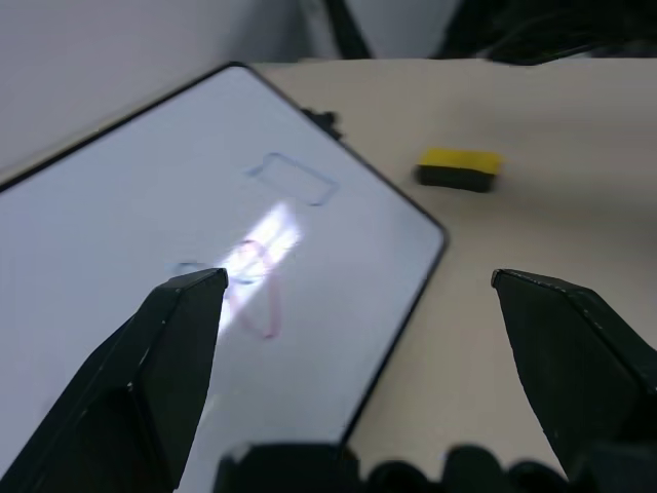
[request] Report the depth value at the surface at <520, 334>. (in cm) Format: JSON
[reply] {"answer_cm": 9.2}
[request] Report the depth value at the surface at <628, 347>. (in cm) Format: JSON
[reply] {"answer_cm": 6.4}
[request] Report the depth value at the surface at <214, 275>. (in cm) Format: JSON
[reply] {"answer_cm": 9.9}
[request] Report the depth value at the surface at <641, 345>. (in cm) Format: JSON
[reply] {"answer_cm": 6.5}
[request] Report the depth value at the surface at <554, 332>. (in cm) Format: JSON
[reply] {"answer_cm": 7.8}
